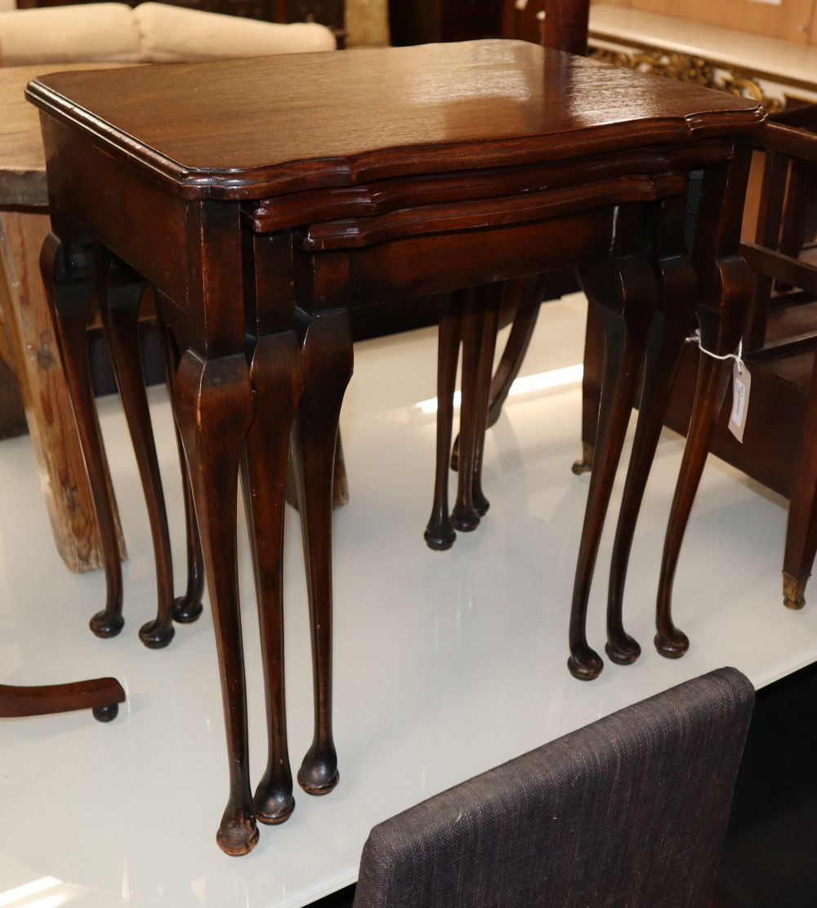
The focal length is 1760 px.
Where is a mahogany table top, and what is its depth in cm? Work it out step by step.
Position in the image: (376, 112)
Edges: (33, 100), (757, 106)
Size in pixels = √((757 − 33)² + (106 − 100)²) = 724 px
True size ≈ 61.2 cm
Distance from the camera = focal length × true size / size in pixels = 1760 × 61.2 / 724 = 148.8 cm
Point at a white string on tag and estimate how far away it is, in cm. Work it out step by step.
Position in the image: (716, 356)
Edges: (687, 337), (743, 360)
Size in pixels = √((743 − 687)² + (360 − 337)²) = 61 px
True size ≈ 5.6 cm
Distance from the camera = focal length × true size / size in pixels = 1760 × 5.6 / 61 = 161.6 cm
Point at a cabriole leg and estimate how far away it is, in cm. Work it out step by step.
Position in the image: (217, 503)
Edges: (210, 361), (243, 852)
Size in pixels = √((243 − 210)² + (852 − 361)²) = 492 px
True size ≈ 39.2 cm
Distance from the camera = focal length × true size / size in pixels = 1760 × 39.2 / 492 = 140.2 cm
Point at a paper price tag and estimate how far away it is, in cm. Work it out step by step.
Position in the image: (738, 400)
Edges: (738, 440), (741, 363)
Size in pixels = √((741 − 738)² + (440 − 363)²) = 77 px
True size ≈ 7.4 cm
Distance from the camera = focal length × true size / size in pixels = 1760 × 7.4 / 77 = 169.1 cm
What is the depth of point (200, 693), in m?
1.758
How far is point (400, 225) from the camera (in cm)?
138.9
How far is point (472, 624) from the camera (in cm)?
188.3
